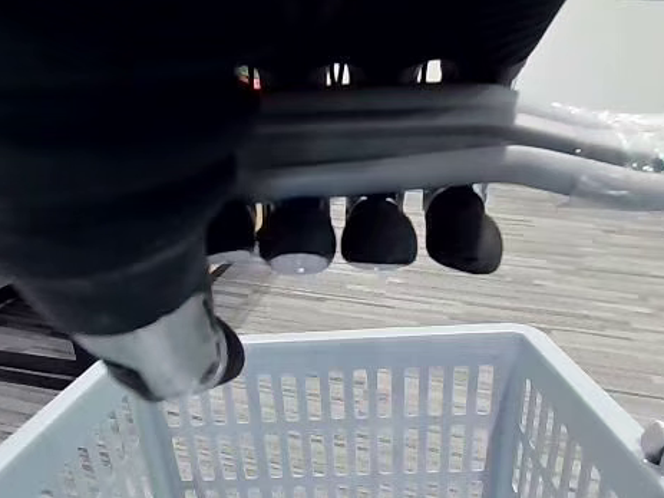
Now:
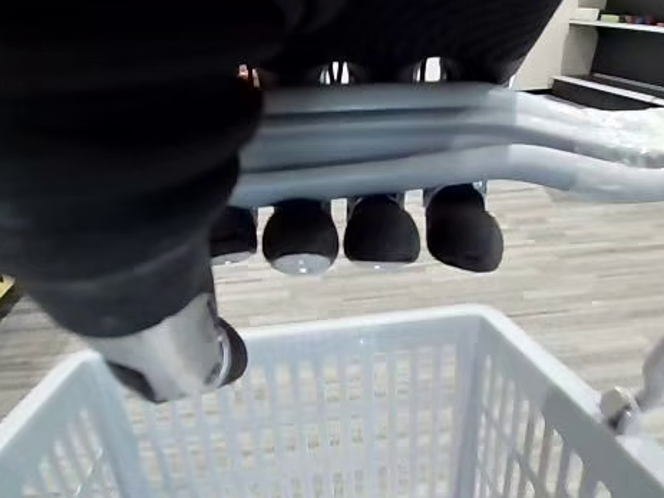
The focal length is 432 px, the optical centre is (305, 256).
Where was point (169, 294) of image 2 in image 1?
on the gripper
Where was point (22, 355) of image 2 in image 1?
hidden
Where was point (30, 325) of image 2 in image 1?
hidden
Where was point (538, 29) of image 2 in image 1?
on the gripper
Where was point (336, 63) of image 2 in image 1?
on the gripper
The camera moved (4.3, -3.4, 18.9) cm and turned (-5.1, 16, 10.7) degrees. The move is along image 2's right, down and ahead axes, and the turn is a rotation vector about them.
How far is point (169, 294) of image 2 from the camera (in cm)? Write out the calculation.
Same point in image 1: it moves with the camera, so can't triangulate
Depth by eye: about 6.8 cm
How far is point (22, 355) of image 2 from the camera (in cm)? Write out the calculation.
Same point in image 1: hidden, so can't triangulate
Depth by eye: about 115.8 cm
